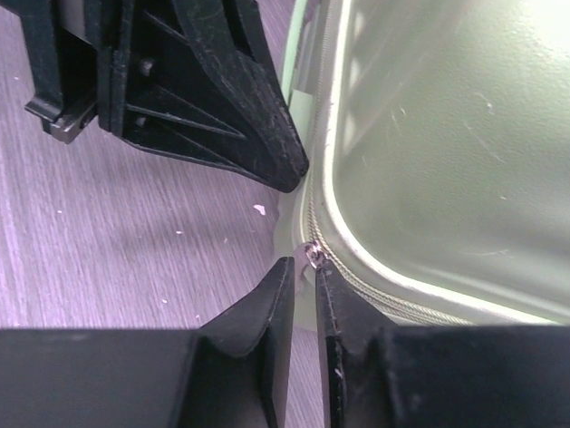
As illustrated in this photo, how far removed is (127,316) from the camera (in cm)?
25.4

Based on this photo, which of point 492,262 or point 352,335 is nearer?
point 352,335

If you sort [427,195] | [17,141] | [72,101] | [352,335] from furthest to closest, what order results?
[17,141], [72,101], [427,195], [352,335]

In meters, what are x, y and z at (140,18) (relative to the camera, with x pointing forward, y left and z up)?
(0.120, 0.043, 0.058)

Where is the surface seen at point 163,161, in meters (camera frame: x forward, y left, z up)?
(0.304, 0.091, 0.039)

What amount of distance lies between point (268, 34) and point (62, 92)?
27.7cm

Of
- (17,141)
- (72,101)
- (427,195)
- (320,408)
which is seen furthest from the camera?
(17,141)

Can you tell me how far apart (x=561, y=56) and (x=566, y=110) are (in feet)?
0.039

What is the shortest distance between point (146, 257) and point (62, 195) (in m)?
0.072

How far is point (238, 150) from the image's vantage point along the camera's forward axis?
171mm

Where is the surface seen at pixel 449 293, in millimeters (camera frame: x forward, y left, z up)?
(139, -60, -29)

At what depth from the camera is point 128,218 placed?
0.280 metres

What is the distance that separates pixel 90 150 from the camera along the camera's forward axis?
0.294 metres

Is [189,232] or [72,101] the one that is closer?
[72,101]

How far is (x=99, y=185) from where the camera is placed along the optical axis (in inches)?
11.21

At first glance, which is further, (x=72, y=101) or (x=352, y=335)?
(x=72, y=101)

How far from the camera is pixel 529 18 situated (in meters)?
0.083

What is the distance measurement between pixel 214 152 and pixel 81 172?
0.511ft

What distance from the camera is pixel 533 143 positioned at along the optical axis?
0.302ft

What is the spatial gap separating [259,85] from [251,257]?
0.521 ft

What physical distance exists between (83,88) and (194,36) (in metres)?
0.055

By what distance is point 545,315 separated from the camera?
13.8 cm

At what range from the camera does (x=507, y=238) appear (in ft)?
0.366
